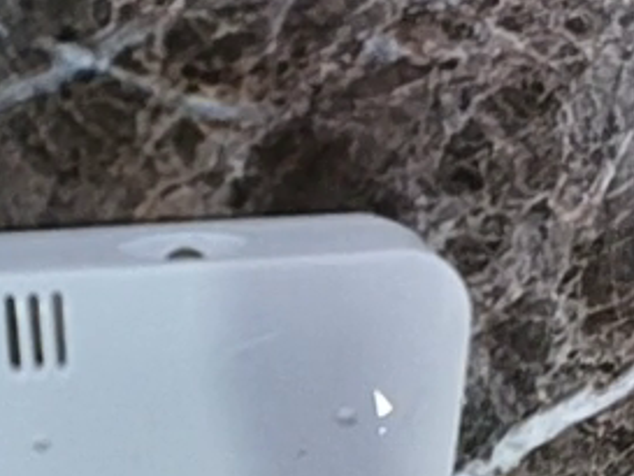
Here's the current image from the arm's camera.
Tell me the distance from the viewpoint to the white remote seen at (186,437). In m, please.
approximately 0.070 meters
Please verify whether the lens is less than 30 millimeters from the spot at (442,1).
nope
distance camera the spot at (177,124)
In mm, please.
approximately 78 millimeters
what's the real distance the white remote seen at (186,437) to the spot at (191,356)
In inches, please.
approximately 0.3 inches
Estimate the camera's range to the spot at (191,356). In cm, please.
approximately 6.9 centimeters
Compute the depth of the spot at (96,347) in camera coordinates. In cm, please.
approximately 6.6 centimeters
